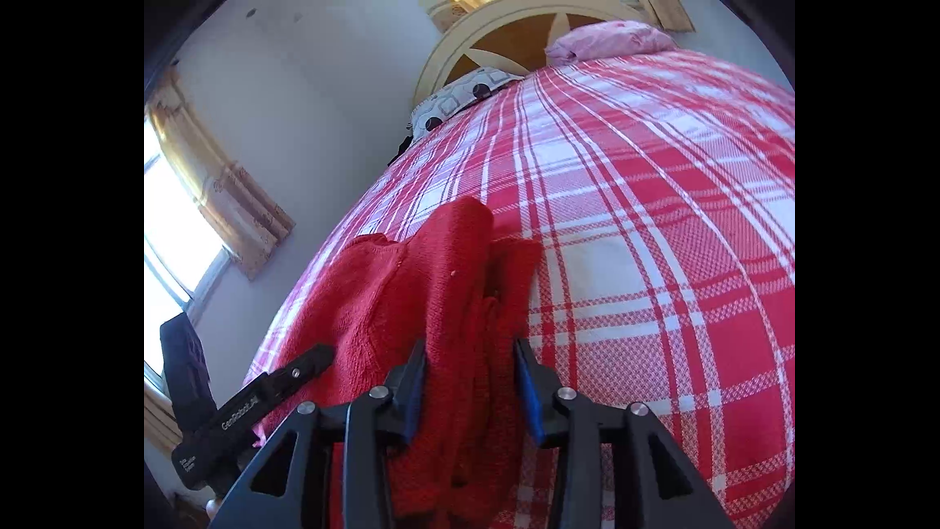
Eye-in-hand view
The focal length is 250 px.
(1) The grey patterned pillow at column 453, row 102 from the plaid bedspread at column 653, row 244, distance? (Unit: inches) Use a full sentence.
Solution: The vector from the grey patterned pillow at column 453, row 102 to the plaid bedspread at column 653, row 244 has a length of 44.3 inches.
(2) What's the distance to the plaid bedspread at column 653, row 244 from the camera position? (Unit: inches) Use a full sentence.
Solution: Seen from the camera, the plaid bedspread at column 653, row 244 lies at a depth of 4.3 inches.
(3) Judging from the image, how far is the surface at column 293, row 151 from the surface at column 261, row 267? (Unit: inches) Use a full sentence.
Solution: The real-world distance between the surface at column 293, row 151 and the surface at column 261, row 267 is approximately 30.9 inches.
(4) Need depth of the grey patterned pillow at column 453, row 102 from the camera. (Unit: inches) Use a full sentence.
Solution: As far as I can tell, the grey patterned pillow at column 453, row 102 is 35.7 inches from the camera.
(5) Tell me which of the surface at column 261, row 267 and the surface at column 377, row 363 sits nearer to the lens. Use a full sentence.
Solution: When the surface at column 261, row 267 and the surface at column 377, row 363 are compared by distance to the camera, the closer is the surface at column 377, row 363.
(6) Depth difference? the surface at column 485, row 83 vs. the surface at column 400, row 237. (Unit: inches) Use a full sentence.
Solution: Relative to the surface at column 400, row 237, the surface at column 485, row 83 is further back by 22.5 inches.
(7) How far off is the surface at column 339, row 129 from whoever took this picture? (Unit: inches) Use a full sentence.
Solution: The range from the camera to the surface at column 339, row 129 is 57.4 inches.
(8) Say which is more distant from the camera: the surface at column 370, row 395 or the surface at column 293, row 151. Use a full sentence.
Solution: When the surface at column 370, row 395 and the surface at column 293, row 151 are compared by camera distance, the farther is the surface at column 293, row 151.
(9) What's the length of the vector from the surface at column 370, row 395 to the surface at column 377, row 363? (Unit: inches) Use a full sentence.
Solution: The distance separating the surface at column 370, row 395 and the surface at column 377, row 363 is roughly 1.4 inches.
